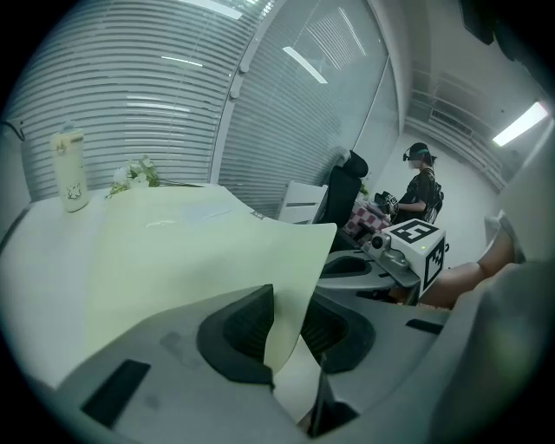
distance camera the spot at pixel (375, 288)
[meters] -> 0.107
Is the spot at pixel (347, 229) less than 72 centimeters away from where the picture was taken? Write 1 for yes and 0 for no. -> 0
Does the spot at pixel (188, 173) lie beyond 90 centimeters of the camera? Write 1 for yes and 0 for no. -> 0
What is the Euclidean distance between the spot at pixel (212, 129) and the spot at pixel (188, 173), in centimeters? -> 17.9
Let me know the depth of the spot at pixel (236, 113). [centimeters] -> 37.8
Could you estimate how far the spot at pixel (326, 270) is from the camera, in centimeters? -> 15.4
